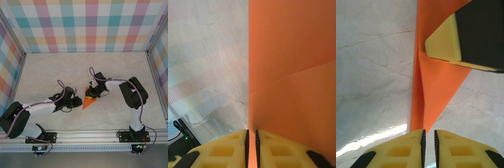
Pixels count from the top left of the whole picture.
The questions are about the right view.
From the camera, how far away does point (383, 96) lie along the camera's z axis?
119 mm

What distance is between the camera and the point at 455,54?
99 mm

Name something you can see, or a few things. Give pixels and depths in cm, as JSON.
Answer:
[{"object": "paper", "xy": [434, 87], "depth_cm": 15.0}]

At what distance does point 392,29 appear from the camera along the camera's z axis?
11.8 cm

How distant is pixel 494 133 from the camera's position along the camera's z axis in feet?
0.797

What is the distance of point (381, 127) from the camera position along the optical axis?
120 mm

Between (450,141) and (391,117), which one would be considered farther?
(391,117)

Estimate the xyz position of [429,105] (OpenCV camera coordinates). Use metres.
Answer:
(0.011, 0.024, 0.148)

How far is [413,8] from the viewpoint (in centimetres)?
12.8

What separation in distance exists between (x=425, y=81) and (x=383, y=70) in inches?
1.80

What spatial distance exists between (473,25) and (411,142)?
0.086 meters

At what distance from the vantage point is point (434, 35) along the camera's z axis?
114 mm

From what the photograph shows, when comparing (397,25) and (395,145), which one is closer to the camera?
(395,145)

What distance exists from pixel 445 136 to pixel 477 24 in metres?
0.077

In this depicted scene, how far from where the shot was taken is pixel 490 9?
0.089 metres

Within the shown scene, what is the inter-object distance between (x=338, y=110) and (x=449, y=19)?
10.3cm

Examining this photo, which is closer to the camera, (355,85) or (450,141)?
(450,141)

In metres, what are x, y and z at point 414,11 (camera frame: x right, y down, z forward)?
(-0.005, -0.068, 0.128)
